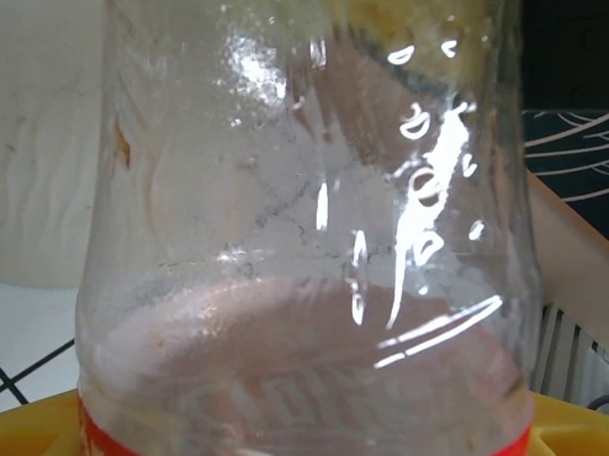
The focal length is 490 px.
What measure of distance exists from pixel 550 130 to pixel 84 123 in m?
0.554

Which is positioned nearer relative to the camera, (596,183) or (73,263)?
(73,263)

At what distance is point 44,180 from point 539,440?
24.5 centimetres

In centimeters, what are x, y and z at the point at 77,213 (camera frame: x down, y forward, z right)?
(-0.8, 27.1, -12.9)

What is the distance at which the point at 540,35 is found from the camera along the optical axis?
0.142m

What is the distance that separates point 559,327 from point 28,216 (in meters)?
0.631

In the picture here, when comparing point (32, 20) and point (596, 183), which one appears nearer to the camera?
point (32, 20)

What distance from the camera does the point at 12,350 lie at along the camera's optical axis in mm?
297

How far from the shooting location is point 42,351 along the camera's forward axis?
1.002 feet

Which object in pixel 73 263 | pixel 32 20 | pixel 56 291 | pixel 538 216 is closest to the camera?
pixel 32 20

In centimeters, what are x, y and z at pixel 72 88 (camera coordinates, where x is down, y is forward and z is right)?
(-5.8, 19.9, -9.7)

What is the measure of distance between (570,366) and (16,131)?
632 mm

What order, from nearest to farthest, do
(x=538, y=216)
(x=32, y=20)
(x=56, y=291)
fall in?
(x=32, y=20) → (x=56, y=291) → (x=538, y=216)

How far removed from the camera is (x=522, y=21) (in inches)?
5.69

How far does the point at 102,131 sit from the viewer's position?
0.719 ft

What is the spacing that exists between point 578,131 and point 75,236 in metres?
0.559

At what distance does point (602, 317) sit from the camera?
651 mm

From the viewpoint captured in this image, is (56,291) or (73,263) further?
(56,291)

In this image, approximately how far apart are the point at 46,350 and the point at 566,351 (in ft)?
1.928

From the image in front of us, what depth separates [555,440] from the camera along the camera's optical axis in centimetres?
7.1

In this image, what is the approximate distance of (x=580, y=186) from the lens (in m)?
0.604

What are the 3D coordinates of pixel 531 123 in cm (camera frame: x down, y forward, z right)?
(-12.8, 60.3, 27.9)

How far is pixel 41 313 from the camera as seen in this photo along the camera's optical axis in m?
0.319
